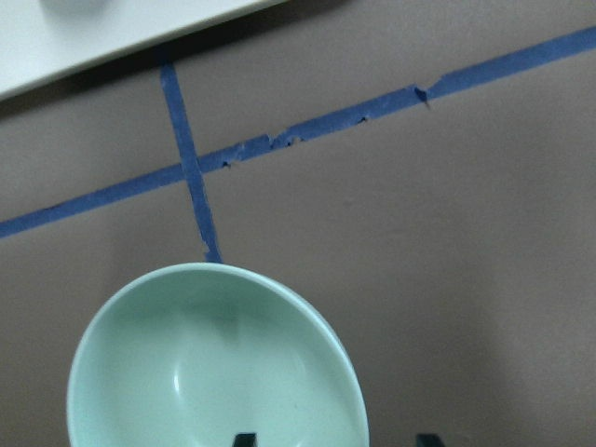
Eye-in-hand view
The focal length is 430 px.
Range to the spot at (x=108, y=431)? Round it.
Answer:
Around 8 in
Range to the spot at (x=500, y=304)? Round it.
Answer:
Around 8 in
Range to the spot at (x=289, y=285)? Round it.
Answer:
Around 9 in
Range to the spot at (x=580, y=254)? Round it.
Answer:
Around 8 in
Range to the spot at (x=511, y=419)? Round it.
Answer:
Around 8 in
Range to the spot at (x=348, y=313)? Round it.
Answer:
Around 9 in
